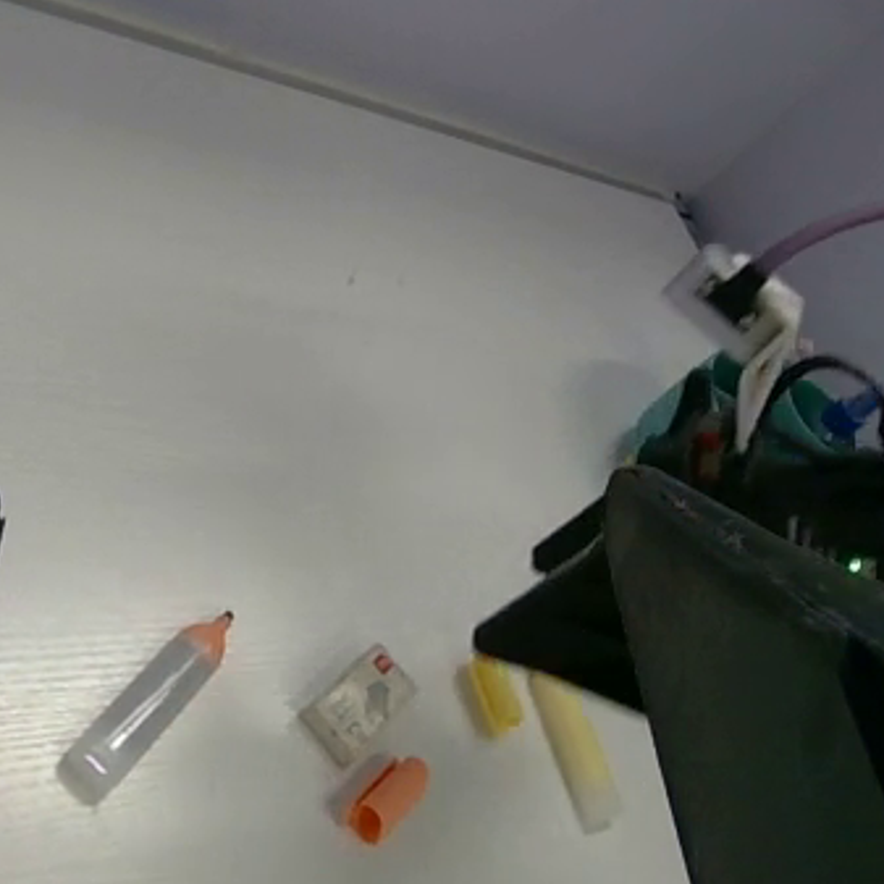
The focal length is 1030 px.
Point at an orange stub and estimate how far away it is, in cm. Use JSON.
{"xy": [397, 790], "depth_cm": 45.0}
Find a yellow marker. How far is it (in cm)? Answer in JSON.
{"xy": [491, 685], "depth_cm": 52.0}
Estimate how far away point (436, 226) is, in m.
0.774
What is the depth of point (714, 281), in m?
0.364
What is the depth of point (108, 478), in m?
0.489
